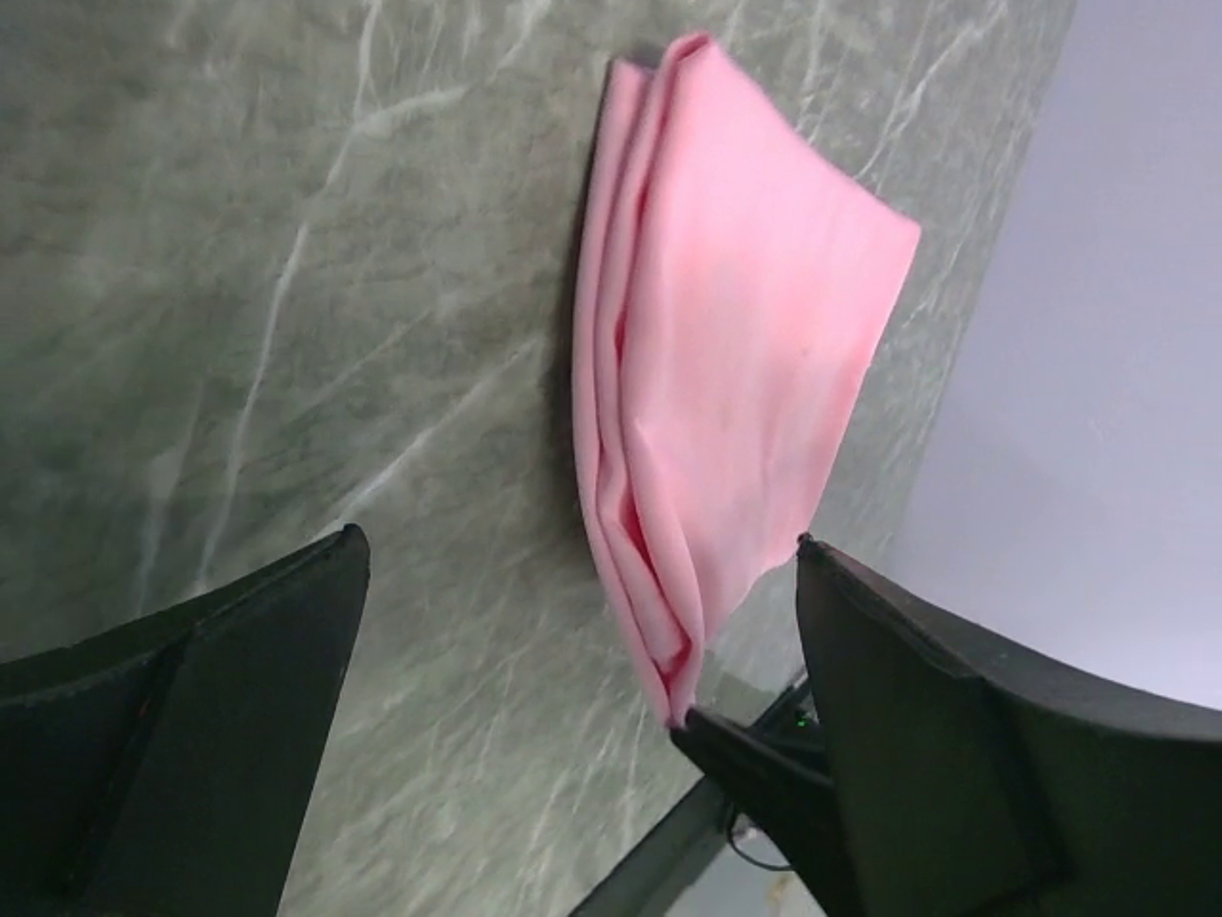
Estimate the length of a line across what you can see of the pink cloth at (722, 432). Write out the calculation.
True size ≈ 18.9 cm
Edges: (680, 721), (770, 104)
Size in the image = √((770 − 680)² + (721 − 104)²) = 624 px
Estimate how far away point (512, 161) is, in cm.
17.9
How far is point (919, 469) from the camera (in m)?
0.77
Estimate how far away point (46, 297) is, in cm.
11.3
